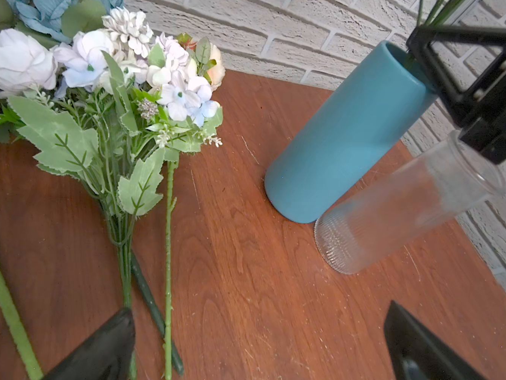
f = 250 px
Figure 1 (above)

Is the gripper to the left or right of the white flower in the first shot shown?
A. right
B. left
A

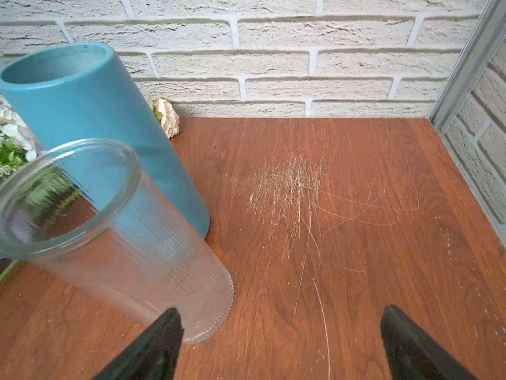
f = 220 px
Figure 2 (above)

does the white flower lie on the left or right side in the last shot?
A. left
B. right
A

